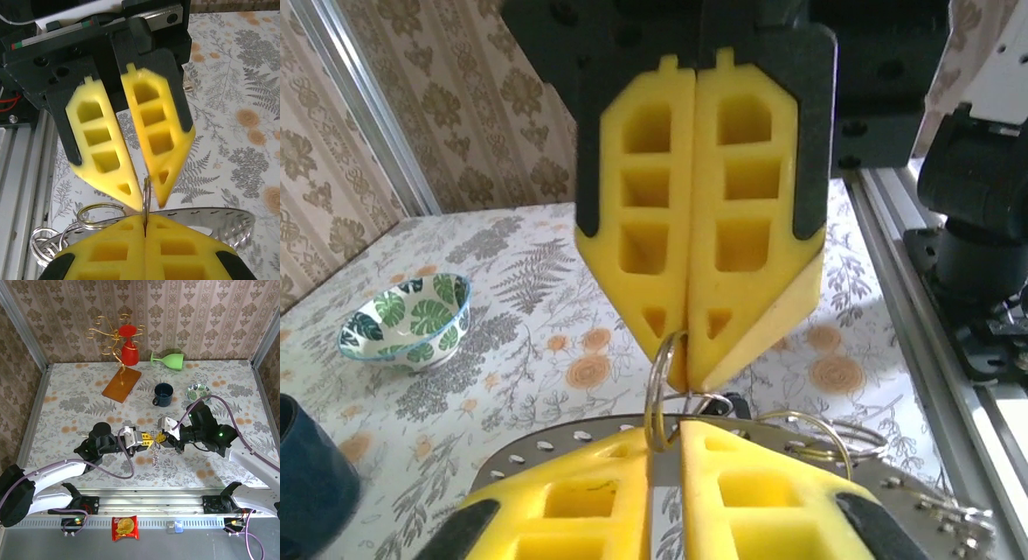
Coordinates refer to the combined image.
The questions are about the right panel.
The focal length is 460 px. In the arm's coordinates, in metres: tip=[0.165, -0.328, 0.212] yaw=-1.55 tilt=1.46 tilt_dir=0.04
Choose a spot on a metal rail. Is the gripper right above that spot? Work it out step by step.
Metal rail: pixel (912, 301)
Where the gripper would land: (667, 447)
Gap right in the image ≈ 0.186 m
Gap up in the image ≈ 0.264 m
Image right, in the arm's axes = (cos(yaw), sin(yaw)) = (cos(-1.55), sin(-1.55)) = (0.021, -1.000)
Image up, in the arm's axes = (-sin(yaw), cos(yaw)) = (1.000, 0.021)
Move = gap right · image right + gap up · image up = 0.186 · (0.021, -1.000) + 0.264 · (1.000, 0.021) = (0.268, -0.180) m
New position = tip + move = (0.165, -0.328) + (0.268, -0.180) = (0.433, -0.508) m
Distance to move = √(0.268² + (-0.180)²) = 0.323 m
Lined up (within 0.02 m)? 0.323 ≥ 0.02, so no
